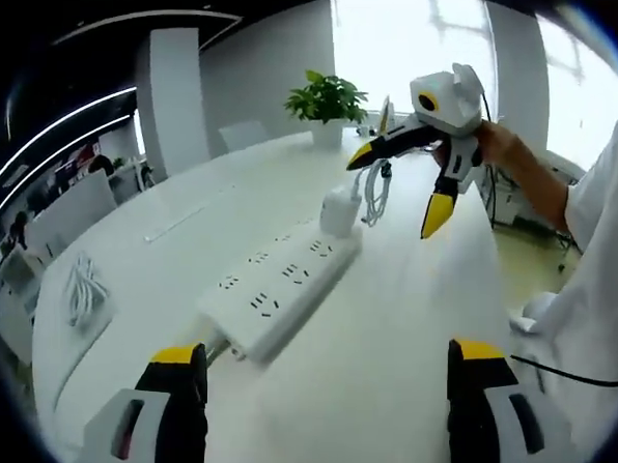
Seen from the camera, the power strip at pixel [281, 292] lies at a depth of 19 cm.
In this image, the depth of the charger at pixel [339, 210] is roughly 24 cm.
Seen from the camera, the white desk at pixel [395, 347] lies at a depth of 16 cm.
Measured in 3D, the distance from the power strip at pixel [281, 292] to the charger at pixel [339, 210] is 11 cm.
